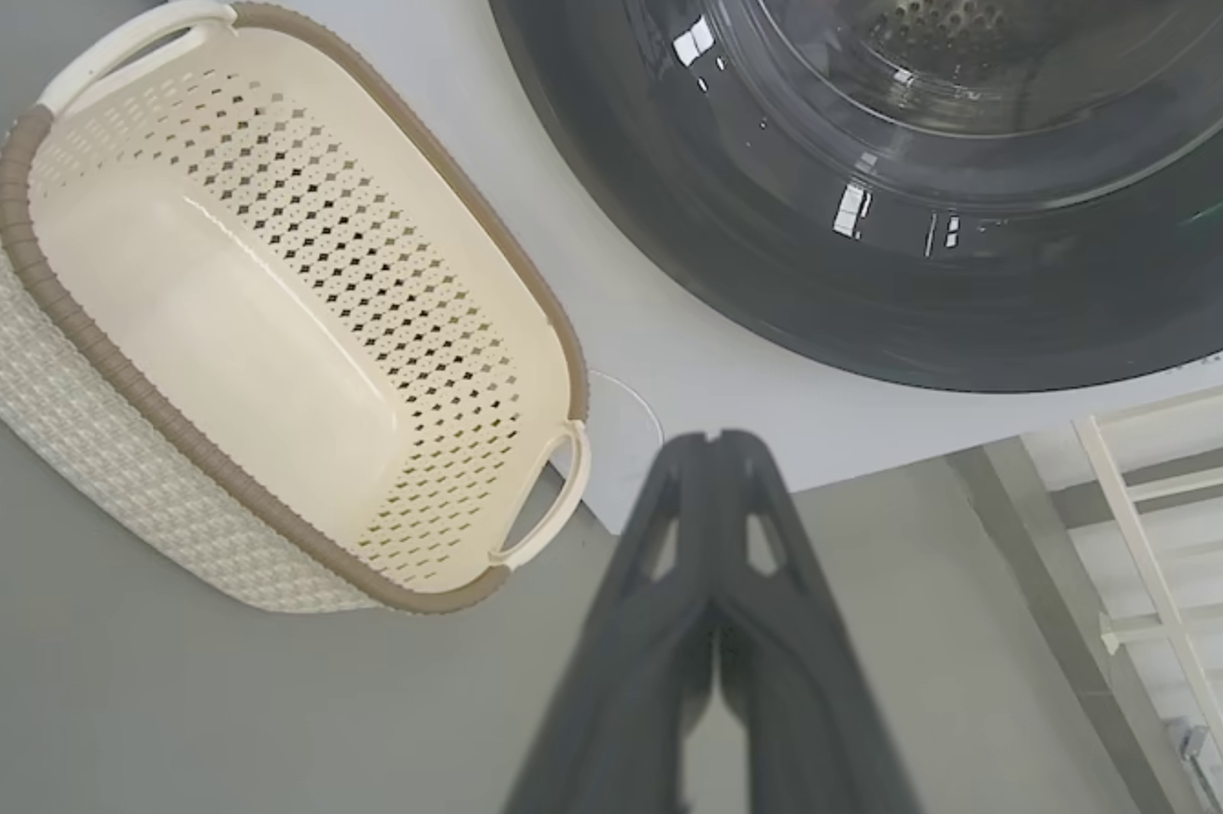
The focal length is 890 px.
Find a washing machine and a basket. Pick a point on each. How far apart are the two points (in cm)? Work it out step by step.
Washing machine: pixel (1034, 37), depth: about 43.1 cm
Basket: pixel (254, 323), depth: about 49.9 cm
Difference in the image plane: about 43.9 cm
Depth difference = 49.9 - 43.1 = 6.8 cm
Straight-line distance = sqrt(difference in the image plane^2 + depth difference^2) = sqrt(43.9^2 + 6.8^2) = 44.4 cm
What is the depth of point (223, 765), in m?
0.405
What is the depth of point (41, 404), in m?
0.338
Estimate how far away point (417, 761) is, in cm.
48.9
